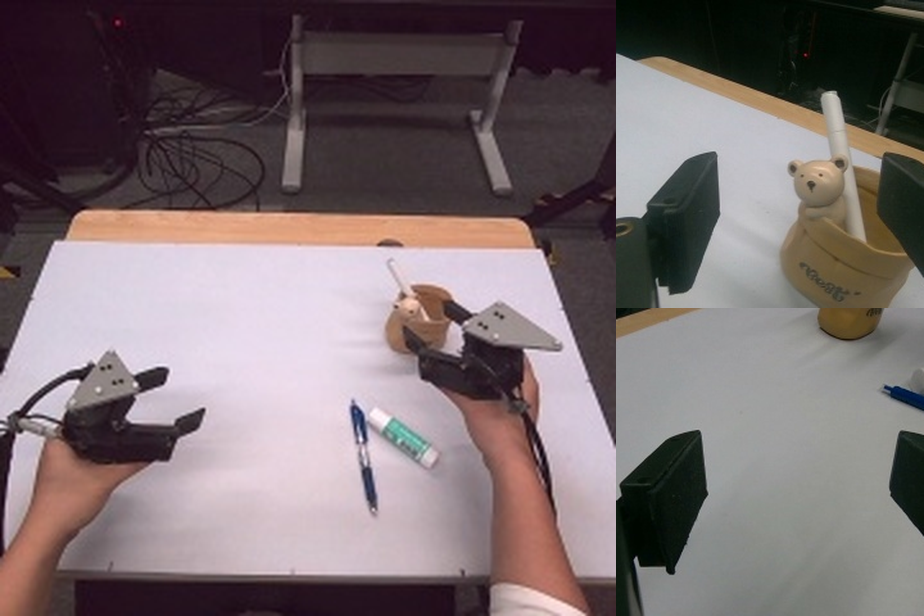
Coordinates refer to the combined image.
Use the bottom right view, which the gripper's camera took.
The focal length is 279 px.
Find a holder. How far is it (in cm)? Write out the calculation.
Pixel: (850, 322)
Endpoints: (819, 323), (878, 323)
Size in pixels = 878 - 819 = 59 px
Actual size ~ 7.3 cm
Depth = focal length * actual size / size in pixels = 279 * 7.3 / 59 = 34.5 cm
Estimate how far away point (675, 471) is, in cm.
8.1
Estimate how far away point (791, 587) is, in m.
0.160
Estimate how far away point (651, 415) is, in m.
0.252
